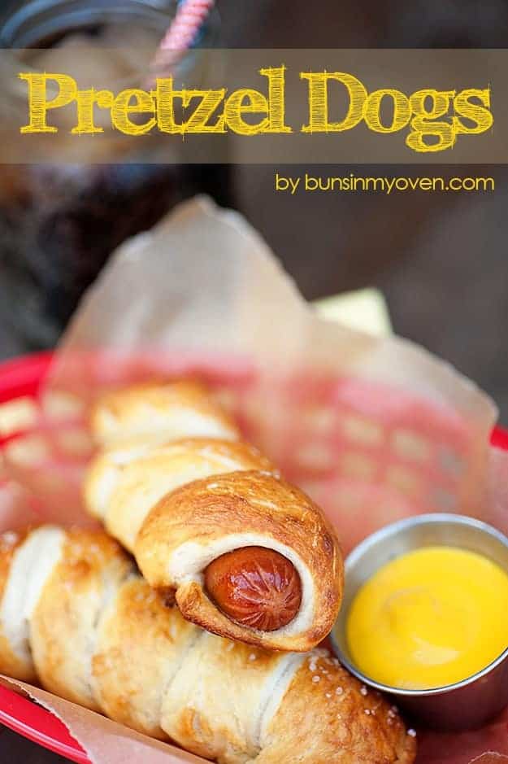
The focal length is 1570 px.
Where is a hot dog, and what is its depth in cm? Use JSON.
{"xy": [255, 587], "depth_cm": 38.6}
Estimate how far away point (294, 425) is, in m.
0.508
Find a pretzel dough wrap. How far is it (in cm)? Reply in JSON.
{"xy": [235, 529], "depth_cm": 39.4}
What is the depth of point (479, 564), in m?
0.439
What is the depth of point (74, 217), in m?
0.523
